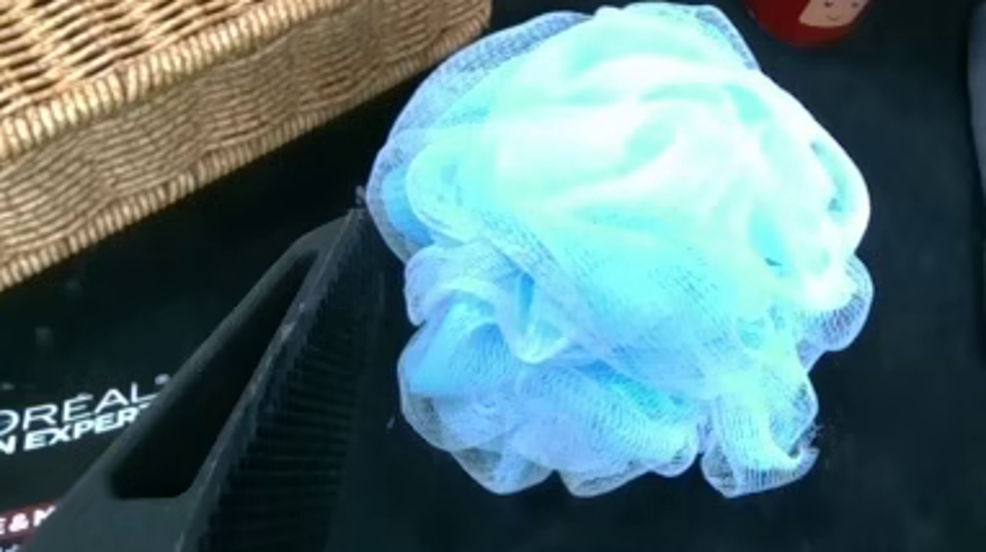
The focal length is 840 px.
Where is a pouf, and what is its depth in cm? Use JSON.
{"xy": [636, 236], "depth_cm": 19.5}
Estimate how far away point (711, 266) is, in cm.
19.6
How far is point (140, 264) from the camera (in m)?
0.26
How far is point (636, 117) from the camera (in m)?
0.20
